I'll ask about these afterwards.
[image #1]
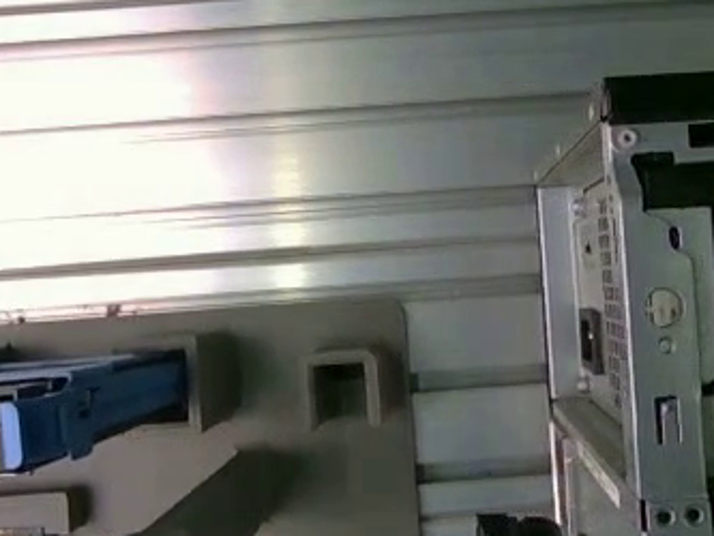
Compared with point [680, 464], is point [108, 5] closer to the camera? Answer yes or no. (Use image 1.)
No

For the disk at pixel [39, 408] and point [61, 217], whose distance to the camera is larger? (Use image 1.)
point [61, 217]

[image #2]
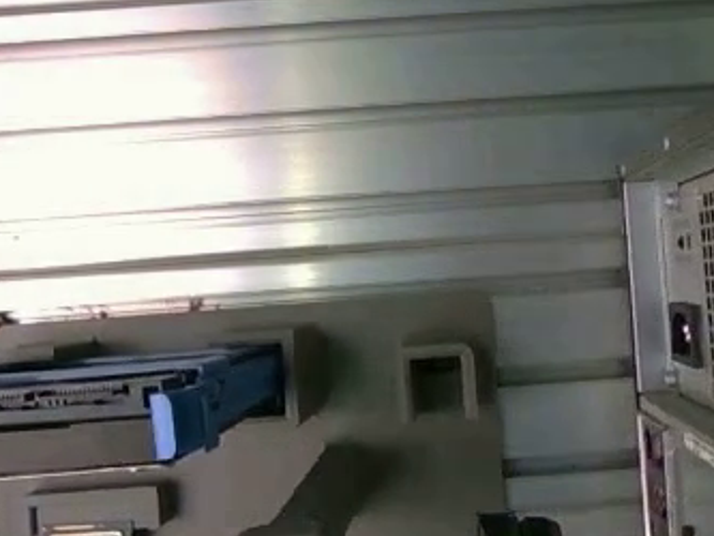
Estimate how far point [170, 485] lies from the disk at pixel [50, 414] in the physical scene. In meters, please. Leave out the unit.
0.158

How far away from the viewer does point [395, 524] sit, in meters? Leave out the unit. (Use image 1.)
0.371

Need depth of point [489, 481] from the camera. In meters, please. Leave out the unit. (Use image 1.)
0.372

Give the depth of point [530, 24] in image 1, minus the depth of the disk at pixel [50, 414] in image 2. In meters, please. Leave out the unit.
0.141

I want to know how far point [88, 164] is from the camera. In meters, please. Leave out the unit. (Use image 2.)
0.393

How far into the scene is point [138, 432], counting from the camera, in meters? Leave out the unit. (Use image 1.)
0.381

